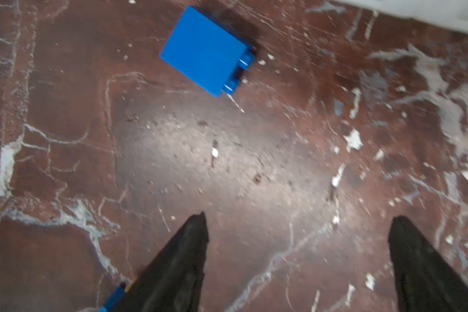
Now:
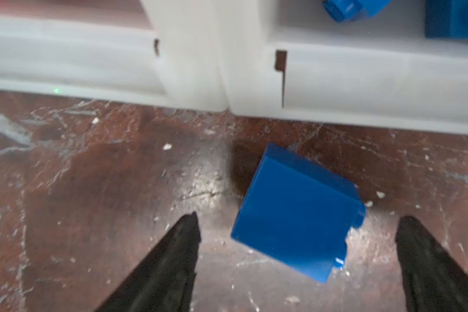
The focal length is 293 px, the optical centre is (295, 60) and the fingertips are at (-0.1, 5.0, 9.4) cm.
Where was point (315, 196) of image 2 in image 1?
[218, 37]
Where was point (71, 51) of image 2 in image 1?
out of view
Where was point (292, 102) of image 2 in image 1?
out of view
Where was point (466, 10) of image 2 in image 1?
out of view
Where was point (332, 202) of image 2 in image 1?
[227, 44]
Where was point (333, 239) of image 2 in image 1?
[224, 70]
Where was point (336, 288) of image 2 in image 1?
[234, 118]
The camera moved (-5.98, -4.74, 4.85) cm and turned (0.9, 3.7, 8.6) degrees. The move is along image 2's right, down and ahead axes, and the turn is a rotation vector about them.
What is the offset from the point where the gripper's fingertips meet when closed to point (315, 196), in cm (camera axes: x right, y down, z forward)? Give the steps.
In image 1: (218, 37)
Lens distortion: small
With the camera's turn undone = (218, 37) rotated by (-0.9, -3.7, -8.6) degrees = (195, 55)
Parallax in y = 55 - 196 = -141 px
Pixels from centre = 55 - 60 = -5 px
Depth = (focal length * move down - pixels from centre * move ahead) / parallax = (293 * (-4.74) - (-5) * 4.85) / (-141) = (-1388.82 - (-24.25)) / (-141) = -1364.57 / (-141) = 9.7 cm
Right of the camera ≈ 0.7 cm
Down from the camera ≈ 4.2 cm
From the fingertips = (right, down, depth) - fingertips = (0.7, 4.2, 9.7) - (-0.1, 5.0, 9.4) = (0.8, -0.8, 0.3) cm
Would the fingertips close on that exact spot? maybe
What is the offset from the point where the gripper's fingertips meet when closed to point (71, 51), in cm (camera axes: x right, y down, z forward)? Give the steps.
In image 1: out of view, so can't triangulate
Depth by eye ≈ 7.5 cm
Right of the camera = (x - centre x) * depth / focal length = (71 - 295) * 7.5 / 293 = -5.7 cm
Down from the camera = (y - centre y) * depth / focal length = (51 - 60) * 7.5 / 293 = -0.2 cm
From the fingertips = (right, down, depth) - fingertips = (-5.7, -0.2, 7.5) - (-0.1, 5.0, 9.4) = (-5.6, -5.2, -1.9) cm
Would the fingertips close on that exact spot? no
